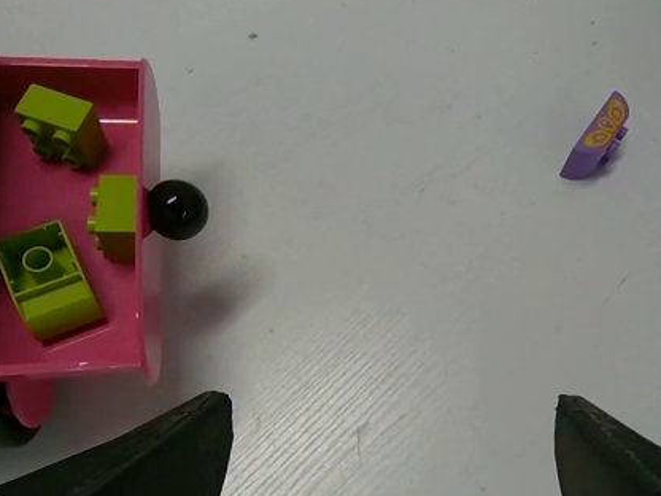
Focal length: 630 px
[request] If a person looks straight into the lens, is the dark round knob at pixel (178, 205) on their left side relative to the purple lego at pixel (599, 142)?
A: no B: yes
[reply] A
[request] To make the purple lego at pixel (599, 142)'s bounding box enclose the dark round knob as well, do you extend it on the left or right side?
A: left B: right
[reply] A
